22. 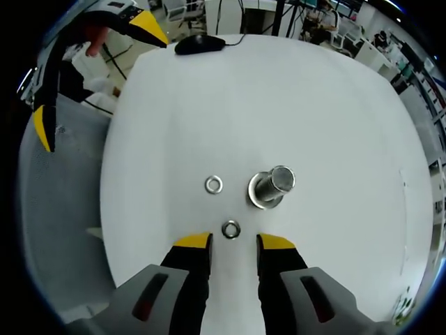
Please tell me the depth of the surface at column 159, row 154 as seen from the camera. 16.9 cm.
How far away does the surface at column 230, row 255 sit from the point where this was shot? 13.4 cm.
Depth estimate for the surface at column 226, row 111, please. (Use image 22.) 18.5 cm.
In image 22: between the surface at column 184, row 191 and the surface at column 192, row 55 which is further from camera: The surface at column 192, row 55.
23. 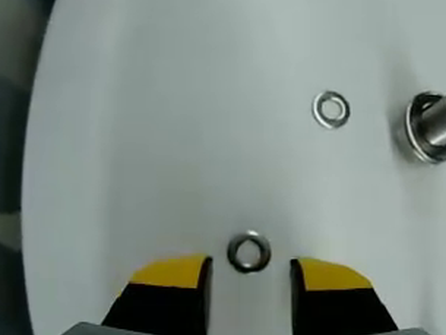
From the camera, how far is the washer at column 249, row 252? 13.8 cm.
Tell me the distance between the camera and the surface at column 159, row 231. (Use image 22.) 14.1 cm.
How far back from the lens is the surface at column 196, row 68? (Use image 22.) 22.1 cm.
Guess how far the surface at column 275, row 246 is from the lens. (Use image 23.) 13.7 cm.
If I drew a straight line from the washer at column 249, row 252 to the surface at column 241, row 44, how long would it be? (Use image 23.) 10.6 cm.
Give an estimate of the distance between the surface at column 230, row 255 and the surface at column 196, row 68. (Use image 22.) 29.5 cm.
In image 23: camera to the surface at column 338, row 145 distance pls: 14.3 cm.
